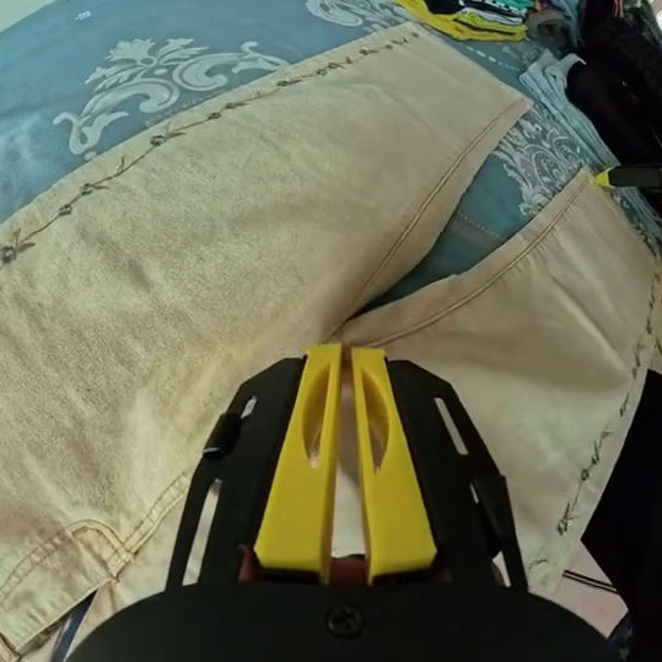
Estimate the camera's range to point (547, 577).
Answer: 0.238 m
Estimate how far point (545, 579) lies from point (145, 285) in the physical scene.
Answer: 0.447 m
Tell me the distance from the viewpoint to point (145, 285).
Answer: 0.251 m
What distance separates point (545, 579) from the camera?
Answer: 0.238 m
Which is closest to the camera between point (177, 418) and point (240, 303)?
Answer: point (177, 418)
